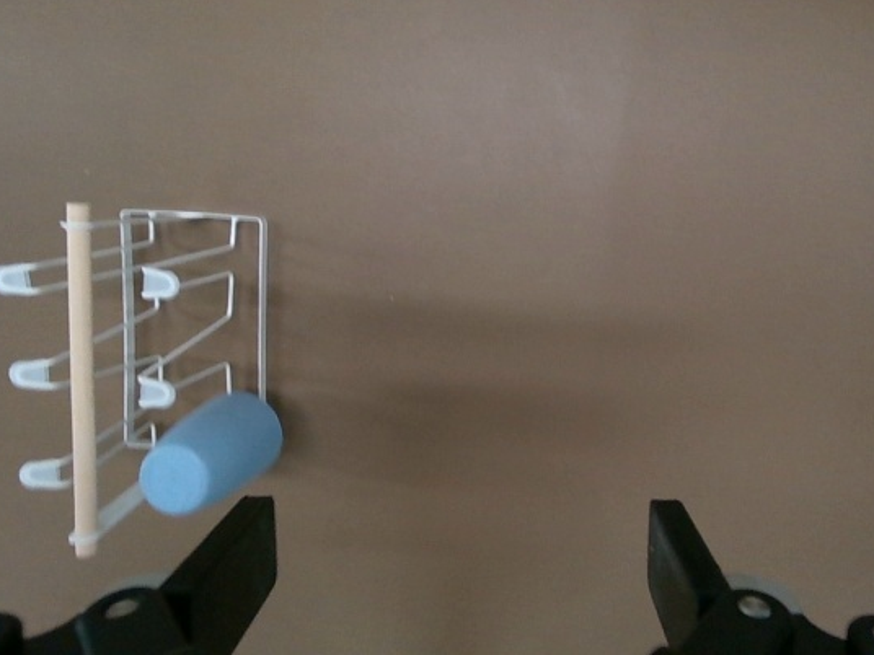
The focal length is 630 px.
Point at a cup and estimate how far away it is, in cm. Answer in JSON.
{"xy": [212, 453], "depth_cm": 47.8}
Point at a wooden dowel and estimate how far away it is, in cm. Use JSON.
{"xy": [80, 380], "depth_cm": 43.4}
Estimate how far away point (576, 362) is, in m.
0.599
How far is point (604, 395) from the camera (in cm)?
60.3
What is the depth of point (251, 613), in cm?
13.7
